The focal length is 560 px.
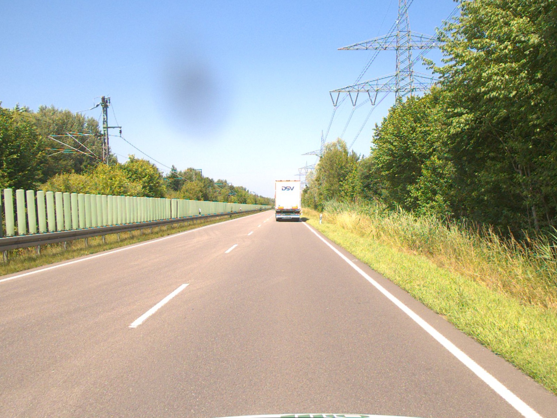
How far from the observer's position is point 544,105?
11581 millimetres

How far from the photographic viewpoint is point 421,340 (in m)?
6.49

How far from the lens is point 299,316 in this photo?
25.9 ft

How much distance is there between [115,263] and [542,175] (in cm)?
1118

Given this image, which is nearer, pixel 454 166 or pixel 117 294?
pixel 117 294

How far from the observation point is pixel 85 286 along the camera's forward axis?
10891 millimetres

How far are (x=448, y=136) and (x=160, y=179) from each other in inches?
1181

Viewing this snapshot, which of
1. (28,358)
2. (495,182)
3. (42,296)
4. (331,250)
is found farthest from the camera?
(331,250)

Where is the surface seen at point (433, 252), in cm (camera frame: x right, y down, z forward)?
(465, 123, 1668)

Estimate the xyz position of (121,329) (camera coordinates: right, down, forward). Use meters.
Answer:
(-1.95, 1.42, 7.05)

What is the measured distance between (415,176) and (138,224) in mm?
13443

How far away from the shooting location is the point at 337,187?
7175 centimetres

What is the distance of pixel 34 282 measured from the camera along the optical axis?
1150cm

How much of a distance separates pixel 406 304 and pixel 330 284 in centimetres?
250

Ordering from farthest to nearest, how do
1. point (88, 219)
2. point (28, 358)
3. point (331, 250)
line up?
point (88, 219) → point (331, 250) → point (28, 358)

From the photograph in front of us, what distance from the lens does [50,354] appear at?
5875 mm

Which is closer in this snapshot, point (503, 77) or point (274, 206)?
point (503, 77)

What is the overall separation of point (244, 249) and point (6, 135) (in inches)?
380

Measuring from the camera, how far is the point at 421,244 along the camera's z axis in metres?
18.2

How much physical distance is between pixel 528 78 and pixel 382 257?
19.7 feet

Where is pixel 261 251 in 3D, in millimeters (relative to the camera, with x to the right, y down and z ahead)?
(-556, 1390, 19189)

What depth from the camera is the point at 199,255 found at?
58.2 feet
